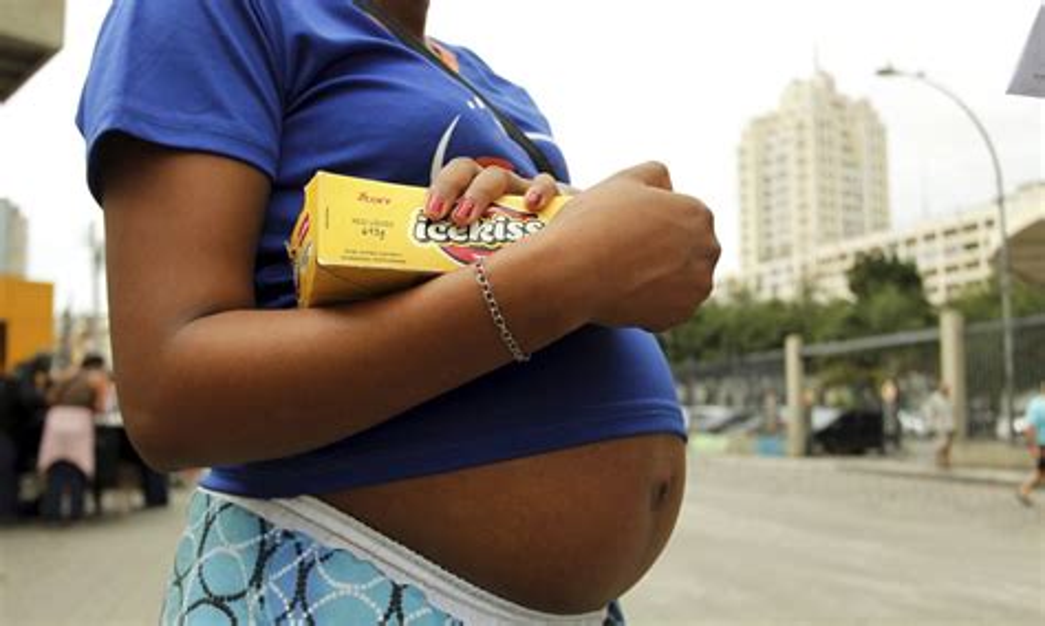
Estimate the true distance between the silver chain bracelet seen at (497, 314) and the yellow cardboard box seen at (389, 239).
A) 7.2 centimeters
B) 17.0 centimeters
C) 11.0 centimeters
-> A)
